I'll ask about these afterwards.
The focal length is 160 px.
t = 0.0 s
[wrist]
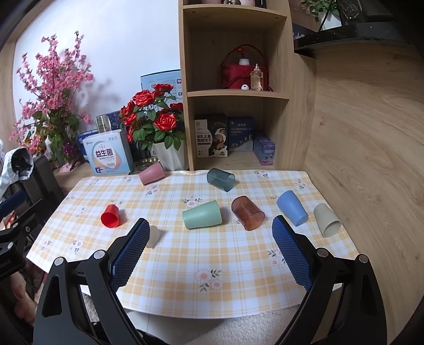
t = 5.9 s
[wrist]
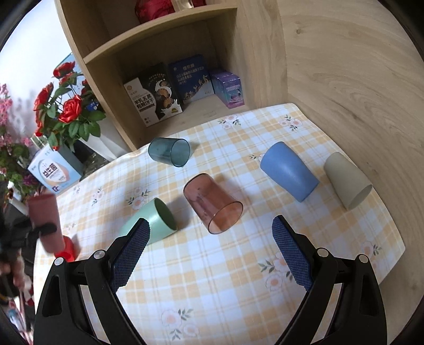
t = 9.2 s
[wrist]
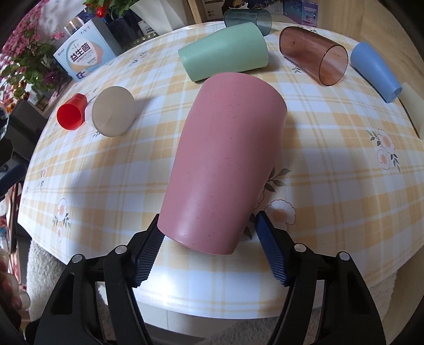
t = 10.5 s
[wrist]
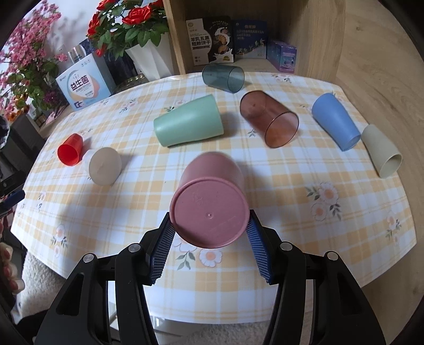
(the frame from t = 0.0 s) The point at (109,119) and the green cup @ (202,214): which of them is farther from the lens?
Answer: the point at (109,119)
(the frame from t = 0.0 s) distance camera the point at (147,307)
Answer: 26.0 cm
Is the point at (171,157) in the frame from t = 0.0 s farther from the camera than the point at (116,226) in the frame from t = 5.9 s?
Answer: yes
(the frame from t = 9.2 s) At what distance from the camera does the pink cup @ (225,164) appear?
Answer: 8.2 cm
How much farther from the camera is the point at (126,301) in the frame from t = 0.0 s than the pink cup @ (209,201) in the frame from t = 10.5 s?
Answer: 16.0 cm
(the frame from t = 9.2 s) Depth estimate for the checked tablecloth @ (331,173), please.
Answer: 12.1 cm
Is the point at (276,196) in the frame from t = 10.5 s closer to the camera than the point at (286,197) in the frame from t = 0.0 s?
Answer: yes
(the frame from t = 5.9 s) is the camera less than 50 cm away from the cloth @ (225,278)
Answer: yes
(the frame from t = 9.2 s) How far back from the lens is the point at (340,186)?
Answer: 11.4 cm
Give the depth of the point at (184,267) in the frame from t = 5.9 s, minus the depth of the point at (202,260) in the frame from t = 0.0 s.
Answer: -12.6 cm
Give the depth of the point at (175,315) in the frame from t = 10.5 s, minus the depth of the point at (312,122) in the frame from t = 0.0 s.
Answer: -45.8 cm
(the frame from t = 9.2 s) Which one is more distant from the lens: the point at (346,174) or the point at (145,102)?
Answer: the point at (145,102)
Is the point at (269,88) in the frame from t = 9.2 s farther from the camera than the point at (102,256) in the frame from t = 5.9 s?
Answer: yes
